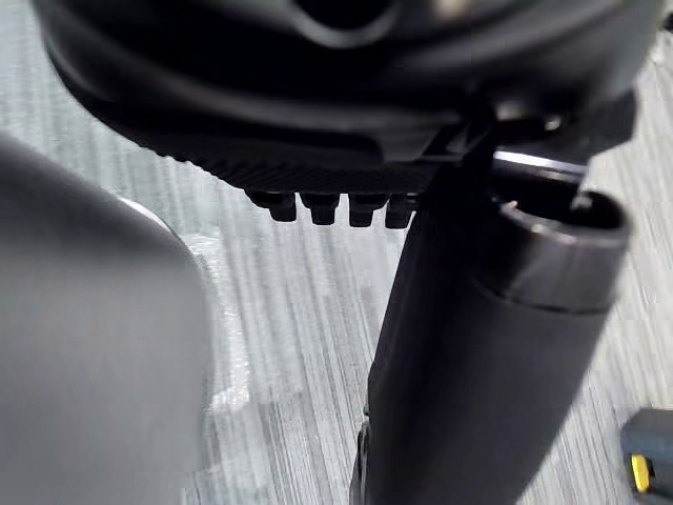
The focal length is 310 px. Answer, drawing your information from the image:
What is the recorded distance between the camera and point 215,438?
1.677 feet

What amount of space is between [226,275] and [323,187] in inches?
21.01

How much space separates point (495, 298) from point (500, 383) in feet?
0.05

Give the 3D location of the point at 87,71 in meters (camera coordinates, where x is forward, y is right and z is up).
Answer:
(0.069, -0.059, 0.044)

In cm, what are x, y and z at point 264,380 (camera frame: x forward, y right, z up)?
(56.1, -15.3, -20.0)

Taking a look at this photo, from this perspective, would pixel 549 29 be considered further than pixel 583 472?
No

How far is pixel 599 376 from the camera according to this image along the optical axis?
3.504ft

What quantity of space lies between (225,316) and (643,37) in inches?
22.32

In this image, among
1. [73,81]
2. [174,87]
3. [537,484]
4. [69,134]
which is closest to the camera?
[174,87]

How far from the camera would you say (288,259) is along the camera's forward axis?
0.61 m

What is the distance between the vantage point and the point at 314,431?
1.936 feet

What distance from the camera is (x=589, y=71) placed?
70 mm

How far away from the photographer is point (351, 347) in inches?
25.59

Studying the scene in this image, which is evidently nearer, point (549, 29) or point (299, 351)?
point (549, 29)

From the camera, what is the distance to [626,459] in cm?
106.8

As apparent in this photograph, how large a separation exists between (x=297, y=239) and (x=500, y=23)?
23.24 inches

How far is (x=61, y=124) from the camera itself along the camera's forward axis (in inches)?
18.49

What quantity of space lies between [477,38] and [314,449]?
65.9 centimetres

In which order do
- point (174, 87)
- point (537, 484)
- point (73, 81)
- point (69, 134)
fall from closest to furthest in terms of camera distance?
point (174, 87)
point (73, 81)
point (69, 134)
point (537, 484)

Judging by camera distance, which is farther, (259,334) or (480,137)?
(259,334)

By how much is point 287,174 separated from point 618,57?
0.294 feet

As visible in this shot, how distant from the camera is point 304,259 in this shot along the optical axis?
0.63 m

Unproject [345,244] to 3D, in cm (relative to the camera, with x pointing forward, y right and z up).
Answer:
(67.7, -0.9, 5.2)
